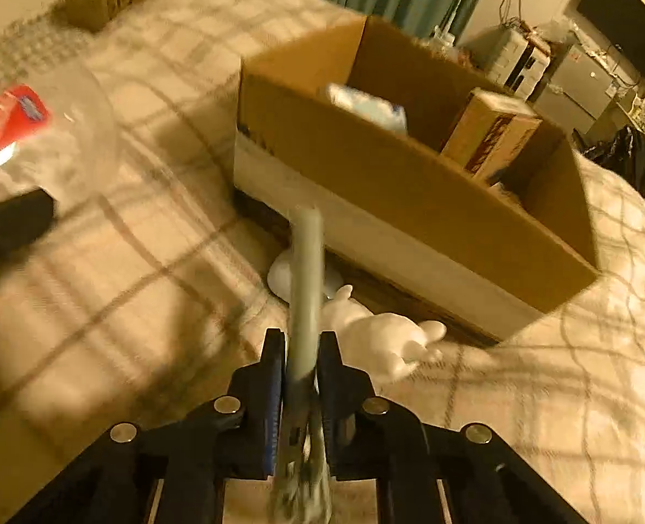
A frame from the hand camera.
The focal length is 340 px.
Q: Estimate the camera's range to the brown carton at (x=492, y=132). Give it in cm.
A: Around 21.1 cm.
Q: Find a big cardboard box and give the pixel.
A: (x=399, y=181)
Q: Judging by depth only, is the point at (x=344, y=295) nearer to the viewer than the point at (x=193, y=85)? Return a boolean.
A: True
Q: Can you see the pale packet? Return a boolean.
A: True
